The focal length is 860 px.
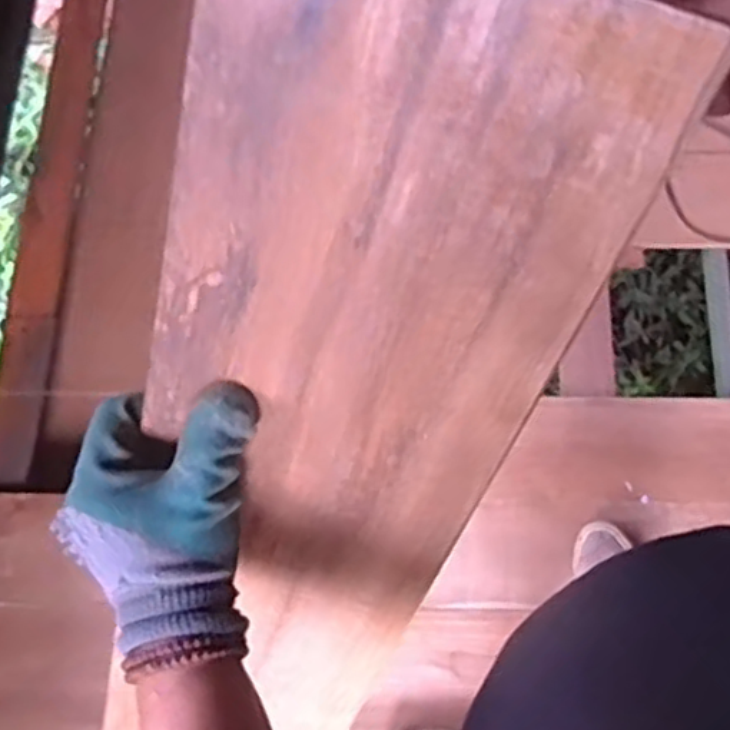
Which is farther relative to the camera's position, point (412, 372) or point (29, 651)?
point (29, 651)

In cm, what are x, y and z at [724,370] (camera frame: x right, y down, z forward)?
(61.2, 0.8, 143.1)

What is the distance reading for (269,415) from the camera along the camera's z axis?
16.49 inches

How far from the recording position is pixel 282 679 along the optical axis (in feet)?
1.944

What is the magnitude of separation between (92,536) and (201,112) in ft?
0.717

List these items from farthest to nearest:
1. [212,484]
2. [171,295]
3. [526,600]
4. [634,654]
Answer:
[526,600], [212,484], [171,295], [634,654]

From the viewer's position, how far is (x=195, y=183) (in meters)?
0.338

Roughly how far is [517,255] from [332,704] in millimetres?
398

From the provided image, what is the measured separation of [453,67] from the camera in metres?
0.290

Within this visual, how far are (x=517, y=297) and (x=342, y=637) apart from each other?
0.964 feet

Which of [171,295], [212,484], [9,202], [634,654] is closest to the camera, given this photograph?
[634,654]

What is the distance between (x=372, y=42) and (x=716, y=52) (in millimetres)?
113

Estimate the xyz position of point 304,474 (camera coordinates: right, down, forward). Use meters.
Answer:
(-0.030, 0.056, 0.447)

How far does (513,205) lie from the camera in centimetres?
32.3

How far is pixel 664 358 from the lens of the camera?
2.176 meters

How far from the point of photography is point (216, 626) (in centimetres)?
42.5

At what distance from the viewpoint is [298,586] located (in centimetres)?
51.9

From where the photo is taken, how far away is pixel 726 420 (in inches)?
52.78

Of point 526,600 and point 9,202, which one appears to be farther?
point 9,202

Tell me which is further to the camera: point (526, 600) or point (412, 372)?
point (526, 600)

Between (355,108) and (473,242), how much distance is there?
0.227 ft

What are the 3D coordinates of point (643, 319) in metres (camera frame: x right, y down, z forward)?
(0.718, -0.117, 2.180)

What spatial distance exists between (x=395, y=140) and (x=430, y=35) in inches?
1.61
